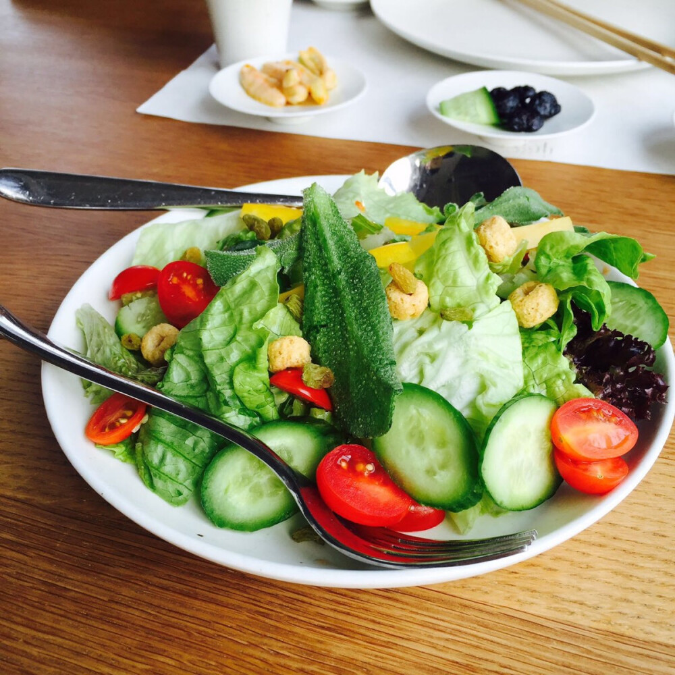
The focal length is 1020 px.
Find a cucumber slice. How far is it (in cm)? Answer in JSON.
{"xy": [256, 481], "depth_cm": 34.2}
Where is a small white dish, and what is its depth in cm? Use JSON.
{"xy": [509, 79], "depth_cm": 59.3}
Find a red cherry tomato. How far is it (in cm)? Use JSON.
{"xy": [360, 487], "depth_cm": 33.7}
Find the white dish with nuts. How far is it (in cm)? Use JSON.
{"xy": [276, 104], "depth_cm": 57.2}
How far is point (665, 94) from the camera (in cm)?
60.4
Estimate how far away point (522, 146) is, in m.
0.546
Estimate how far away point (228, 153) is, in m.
0.556
